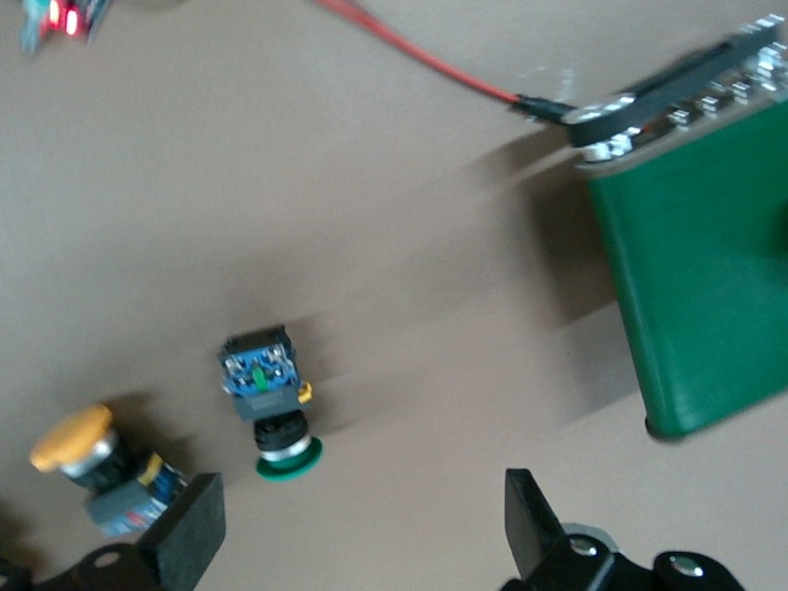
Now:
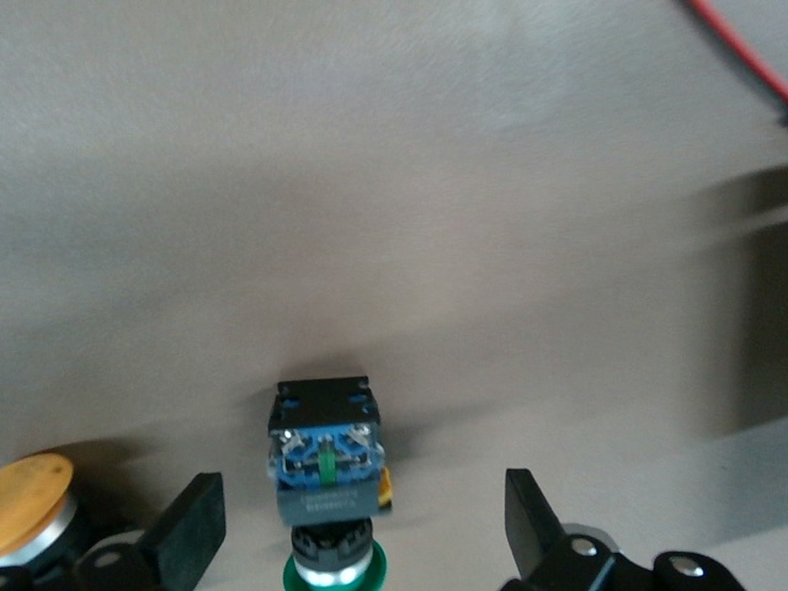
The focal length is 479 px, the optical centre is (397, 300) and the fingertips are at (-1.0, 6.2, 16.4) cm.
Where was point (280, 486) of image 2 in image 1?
[233, 396]
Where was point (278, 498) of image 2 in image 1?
[233, 403]
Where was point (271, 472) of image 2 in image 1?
[225, 387]
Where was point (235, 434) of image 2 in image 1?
[208, 378]
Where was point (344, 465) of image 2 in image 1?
[270, 376]
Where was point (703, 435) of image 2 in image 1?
[544, 330]
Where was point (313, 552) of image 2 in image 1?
[265, 438]
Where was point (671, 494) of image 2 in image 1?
[533, 382]
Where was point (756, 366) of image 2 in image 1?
[565, 276]
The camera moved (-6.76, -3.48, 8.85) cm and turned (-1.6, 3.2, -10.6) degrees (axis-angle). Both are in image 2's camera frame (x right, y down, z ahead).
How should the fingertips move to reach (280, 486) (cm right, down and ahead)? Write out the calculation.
Same point in image 1: (233, 396)
Lens distortion: small
With the camera's turn undone = (233, 396) rotated by (1.6, -3.2, 10.6) degrees = (189, 349)
Disparity in y = 349 - 486 = -137 px
Pixels from centre = 349 - 300 = 49 px
Depth = (focal length * move down - pixels from centre * move ahead) / disparity = (479 * (-3.48) - 49 * 8.85) / (-137) = (-1666.92 - 433.65) / (-137) = -2100.57 / (-137) = 15.3 cm
Right of the camera = (x - centre x) * depth / focal length = (280 - 397) * 15.3 / 479 = -3.7 cm
Down from the camera = (y - centre y) * depth / focal length = (486 - 300) * 15.3 / 479 = 5.9 cm
From the fingertips = (right, down, depth) - fingertips = (-3.7, 5.9, 15.3) - (-1.0, 6.2, 16.4) = (-2.7, -0.3, -1.1) cm
Between the fingers? maybe
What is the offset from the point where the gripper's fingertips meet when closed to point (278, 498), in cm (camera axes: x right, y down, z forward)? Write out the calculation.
Same point in image 1: (233, 403)
Lens distortion: small
With the camera's turn undone = (233, 403) rotated by (1.6, -3.2, 10.6) degrees = (188, 356)
Disparity in y = 356 - 498 = -142 px
Pixels from centre = 356 - 300 = 56 px
Depth = (focal length * move down - pixels from centre * move ahead) / disparity = (479 * (-3.48) - 56 * 8.85) / (-142) = (-1666.92 - 495.6) / (-142) = -2162.52 / (-142) = 15.2 cm
Right of the camera = (x - centre x) * depth / focal length = (278 - 397) * 15.2 / 479 = -3.8 cm
Down from the camera = (y - centre y) * depth / focal length = (498 - 300) * 15.2 / 479 = 6.3 cm
From the fingertips = (right, down, depth) - fingertips = (-3.8, 6.3, 15.2) - (-1.0, 6.2, 16.4) = (-2.8, 0.1, -1.2) cm
Between the fingers? maybe
